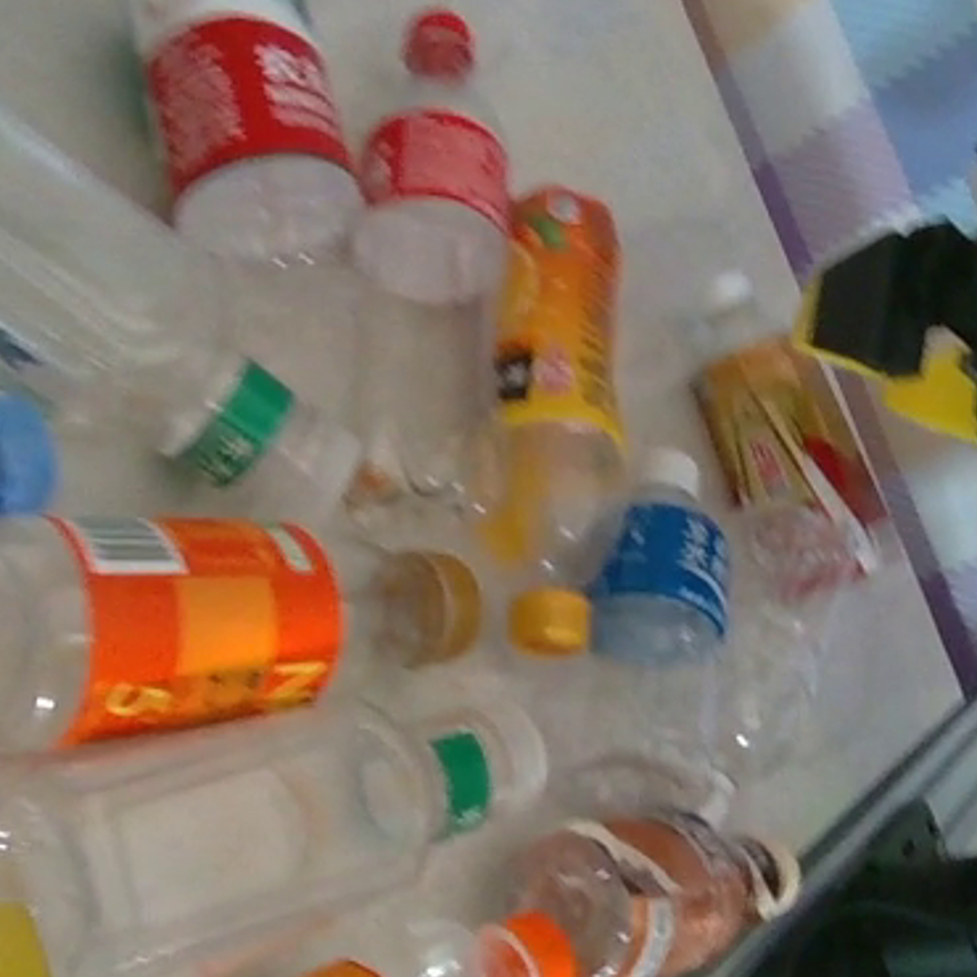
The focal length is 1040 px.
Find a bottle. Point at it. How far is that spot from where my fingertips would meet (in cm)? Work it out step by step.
Where the fingertips would meet: pixel (564, 955), depth ~ 9.3 cm
Bottle: pixel (431, 165), depth ~ 39.1 cm
Forward = object depth - fingertip depth = 39.1 - 9.3 = 29.8 cm
Right of the fingertips ~ -4.7 cm
Down from the fingertips ~ -18.6 cm
Total distance = sqrt(forward**2 + right**2 + down**2) = sqrt(29.8**2 + (-4.7)**2 + (-18.6)**2) = 35.4 cm
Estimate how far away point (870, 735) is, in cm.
61.2
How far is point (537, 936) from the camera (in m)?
0.33
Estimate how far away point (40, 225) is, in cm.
26.8
